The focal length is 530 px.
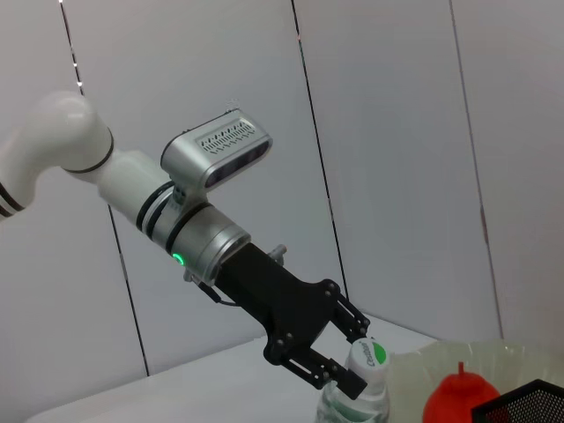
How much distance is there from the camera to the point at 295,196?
3.315ft

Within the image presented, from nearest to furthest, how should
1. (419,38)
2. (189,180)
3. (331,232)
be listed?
(189,180) < (419,38) < (331,232)

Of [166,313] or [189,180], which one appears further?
[166,313]

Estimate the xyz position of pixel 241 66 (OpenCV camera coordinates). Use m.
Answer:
(-0.083, -0.261, 0.956)

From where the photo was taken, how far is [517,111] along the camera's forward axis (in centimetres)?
58.8

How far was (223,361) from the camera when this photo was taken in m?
0.904

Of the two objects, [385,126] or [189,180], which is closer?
[189,180]

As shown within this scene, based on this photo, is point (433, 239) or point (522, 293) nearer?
point (522, 293)

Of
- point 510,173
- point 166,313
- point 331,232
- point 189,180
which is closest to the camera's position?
point 189,180

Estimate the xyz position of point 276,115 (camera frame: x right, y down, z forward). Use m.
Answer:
(-0.023, -0.181, 0.985)

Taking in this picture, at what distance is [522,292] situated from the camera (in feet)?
2.122

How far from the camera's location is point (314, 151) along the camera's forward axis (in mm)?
1019

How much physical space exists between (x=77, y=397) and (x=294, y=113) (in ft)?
2.020

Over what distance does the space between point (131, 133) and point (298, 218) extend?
33.7 centimetres

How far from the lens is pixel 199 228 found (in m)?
0.447

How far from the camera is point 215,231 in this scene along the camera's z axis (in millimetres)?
446

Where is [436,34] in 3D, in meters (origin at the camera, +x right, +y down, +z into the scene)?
(0.185, -0.223, 0.672)

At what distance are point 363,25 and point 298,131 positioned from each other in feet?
0.832

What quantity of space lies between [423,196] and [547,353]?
0.269 m

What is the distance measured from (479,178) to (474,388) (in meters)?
0.258

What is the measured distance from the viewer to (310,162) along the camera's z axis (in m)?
1.017

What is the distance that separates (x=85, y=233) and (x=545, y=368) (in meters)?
0.685

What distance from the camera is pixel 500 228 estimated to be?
651 millimetres
